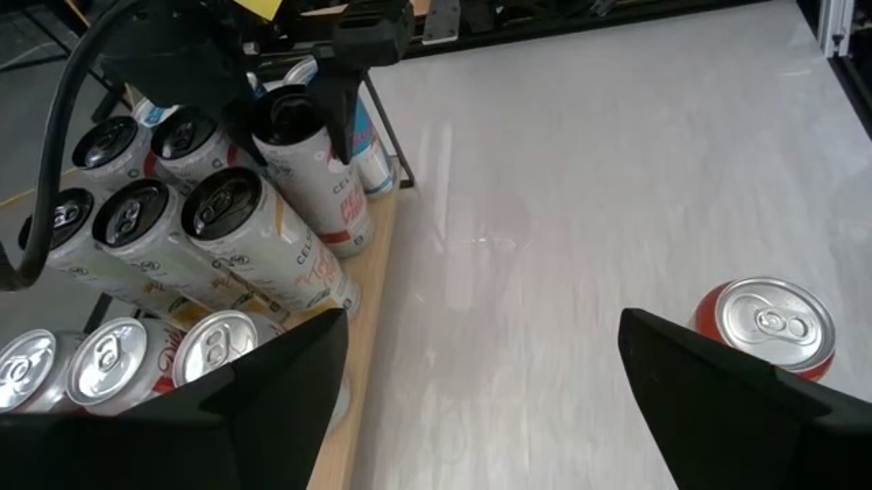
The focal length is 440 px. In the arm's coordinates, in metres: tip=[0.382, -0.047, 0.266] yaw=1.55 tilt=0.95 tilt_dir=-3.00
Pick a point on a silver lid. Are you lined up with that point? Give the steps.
Silver lid: at (773, 317)
Where the gripper would land, going straight down: (535, 470)
Error right in the image ~ 0.138 m
Error up in the image ~ 0.055 m
Image right, in the arm's axes = (cos(yaw), sin(yaw)) = (cos(1.55), sin(1.55)) = (0.021, 1.000)
Image up, in the arm's axes = (-sin(yaw), cos(yaw)) = (-1.000, 0.021)
Move = error right * image right + error up * image up = 0.138 * (0.021, 1.000) + 0.055 * (-1.000, 0.021) = (-0.052, 0.139) m
Goal = tip + move = (0.382, -0.047) + (-0.052, 0.139) = (0.330, 0.092) m
Length of the move = sqrt((-0.052)**2 + 0.139**2) = 0.148 m
Lined up (within 0.02 m)? 0.148 >= 0.02, so no
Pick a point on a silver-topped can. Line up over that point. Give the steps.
Silver-topped can: at (37, 354)
Where the gripper would land, going straight down: (535, 470)
Error right in the image ~ -0.306 m
Error up in the image ~ 0.056 m
Image right, in the arm's axes = (cos(yaw), sin(yaw)) = (cos(1.55), sin(1.55)) = (0.021, 1.000)
Image up, in the arm's axes = (-sin(yaw), cos(yaw)) = (-1.000, 0.021)
Move = error right * image right + error up * image up = -0.306 * (0.021, 1.000) + 0.056 * (-1.000, 0.021) = (-0.062, -0.305) m
Goal = tip + move = (0.382, -0.047) + (-0.062, -0.305) = (0.320, -0.352) m
Length of the move = sqrt((-0.062)**2 + (-0.305)**2) = 0.311 m
Lined up already (within 0.02 m)? 0.311 >= 0.02, so no
